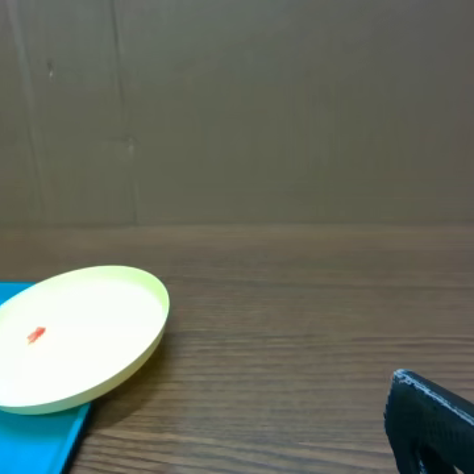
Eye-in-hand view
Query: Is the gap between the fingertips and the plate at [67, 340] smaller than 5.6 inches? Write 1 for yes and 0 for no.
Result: 0
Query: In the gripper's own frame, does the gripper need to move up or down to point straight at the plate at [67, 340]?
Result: down
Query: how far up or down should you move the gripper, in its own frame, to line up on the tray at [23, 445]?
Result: 7.4 inches down
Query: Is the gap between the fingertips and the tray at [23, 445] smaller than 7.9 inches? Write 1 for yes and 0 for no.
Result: 0
